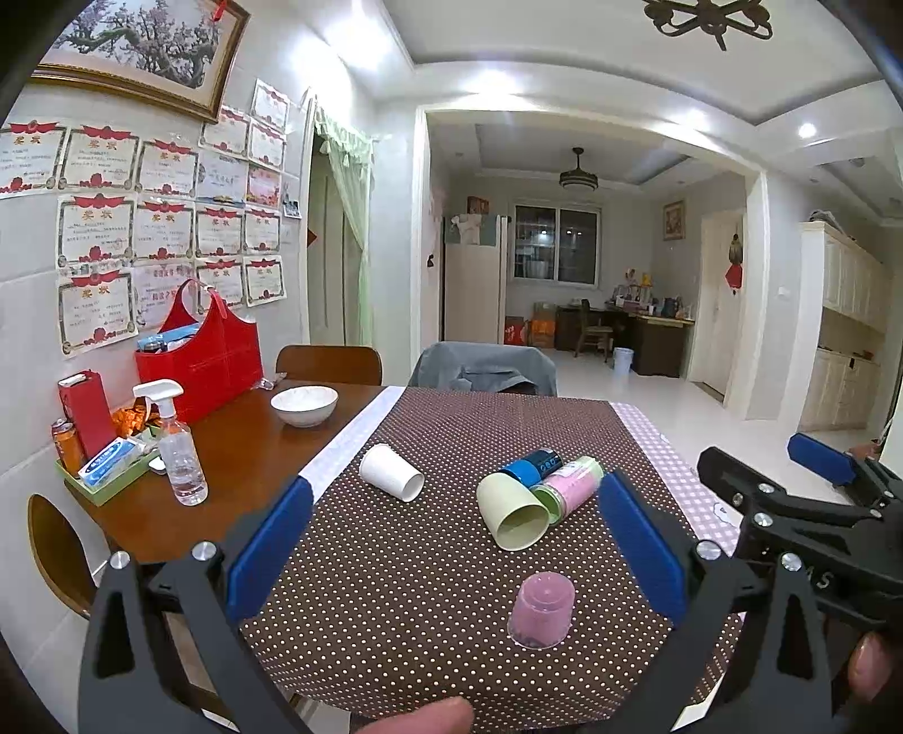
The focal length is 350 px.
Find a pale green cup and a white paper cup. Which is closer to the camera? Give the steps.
Pale green cup: pixel (500, 490), depth ≈ 45.3 cm
White paper cup: pixel (384, 470), depth ≈ 52.3 cm
Compare the depths: 45.3 < 52.3
Closer: pale green cup
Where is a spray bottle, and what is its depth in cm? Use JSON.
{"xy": [176, 444], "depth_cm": 43.1}
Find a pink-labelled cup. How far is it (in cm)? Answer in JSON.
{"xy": [543, 607], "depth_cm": 26.5}
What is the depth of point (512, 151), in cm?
359.5
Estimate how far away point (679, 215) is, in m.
3.538
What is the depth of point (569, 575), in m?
0.375
